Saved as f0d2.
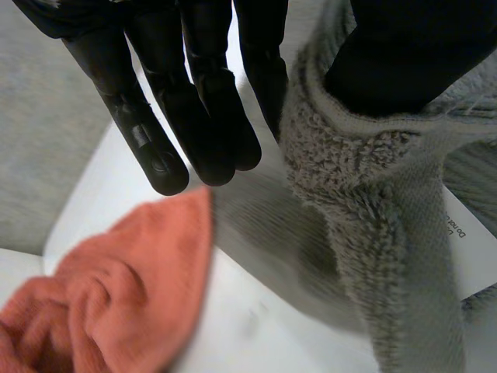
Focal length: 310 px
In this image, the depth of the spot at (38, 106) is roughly 56 centimeters.
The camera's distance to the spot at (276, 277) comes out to 20 centimeters.
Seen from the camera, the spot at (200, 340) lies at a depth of 22 centimeters.
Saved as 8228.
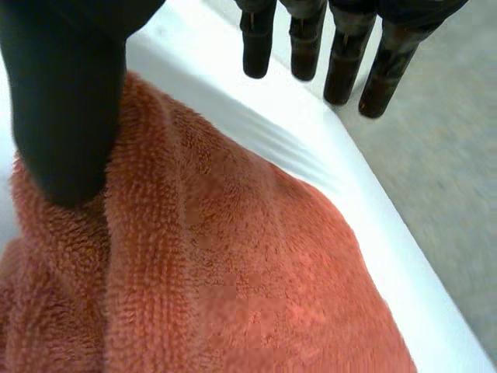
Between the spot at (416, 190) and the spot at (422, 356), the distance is 42 centimeters.
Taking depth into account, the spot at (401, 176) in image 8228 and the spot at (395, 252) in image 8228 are 28 centimeters apart.
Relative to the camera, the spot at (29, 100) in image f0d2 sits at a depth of 55 centimeters.
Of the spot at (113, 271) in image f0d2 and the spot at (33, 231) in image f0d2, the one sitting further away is the spot at (33, 231) in image f0d2.
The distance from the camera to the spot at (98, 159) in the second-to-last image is 60 centimeters.
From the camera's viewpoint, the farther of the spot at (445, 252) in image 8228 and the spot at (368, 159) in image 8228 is the spot at (368, 159) in image 8228.
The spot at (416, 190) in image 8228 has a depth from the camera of 66 centimeters.
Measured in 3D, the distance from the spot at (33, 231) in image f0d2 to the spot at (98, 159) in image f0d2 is 21 centimeters.
